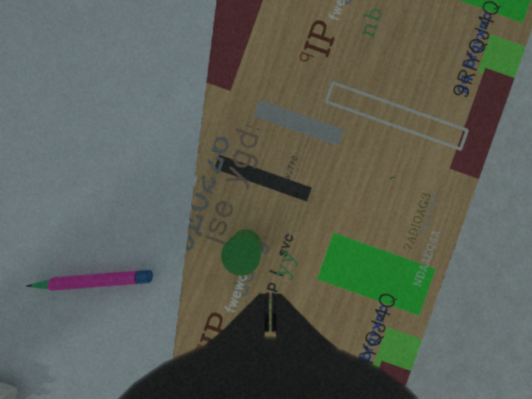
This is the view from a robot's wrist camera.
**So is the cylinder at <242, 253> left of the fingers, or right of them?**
left

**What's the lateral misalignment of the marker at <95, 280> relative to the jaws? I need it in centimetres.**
17.3cm left

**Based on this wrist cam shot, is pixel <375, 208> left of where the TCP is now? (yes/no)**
no

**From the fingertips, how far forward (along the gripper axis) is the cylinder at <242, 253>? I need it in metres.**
0.070m

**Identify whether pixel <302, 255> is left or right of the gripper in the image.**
right

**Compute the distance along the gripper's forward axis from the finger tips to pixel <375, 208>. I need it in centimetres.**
12.4cm

